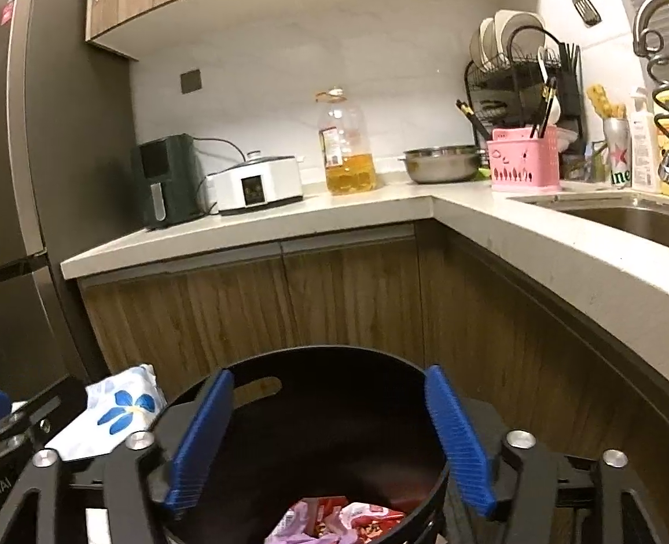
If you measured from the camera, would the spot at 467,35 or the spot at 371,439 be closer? the spot at 371,439
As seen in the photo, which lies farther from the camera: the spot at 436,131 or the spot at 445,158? the spot at 436,131
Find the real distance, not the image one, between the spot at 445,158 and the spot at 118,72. roughly 127.3 cm
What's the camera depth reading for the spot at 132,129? roughly 118.0 cm
